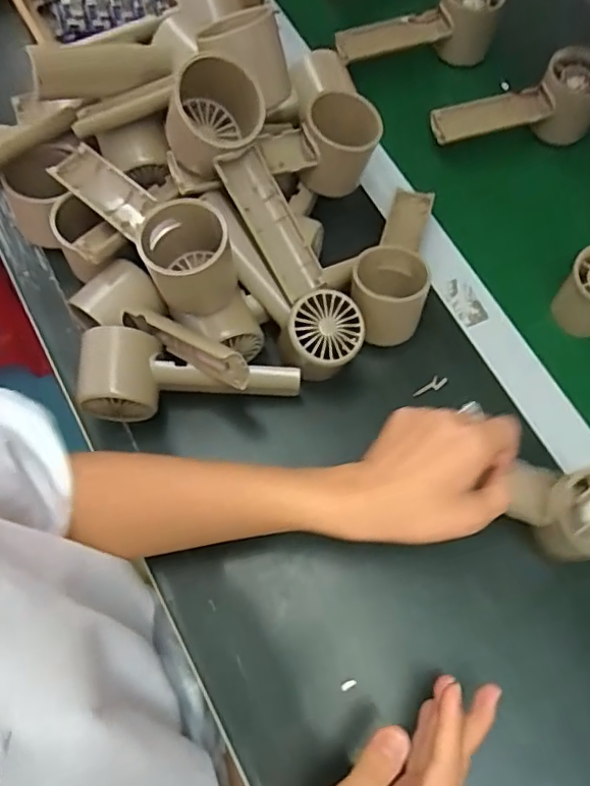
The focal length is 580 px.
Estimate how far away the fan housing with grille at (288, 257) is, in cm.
42.0
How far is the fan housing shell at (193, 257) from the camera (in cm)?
39.1
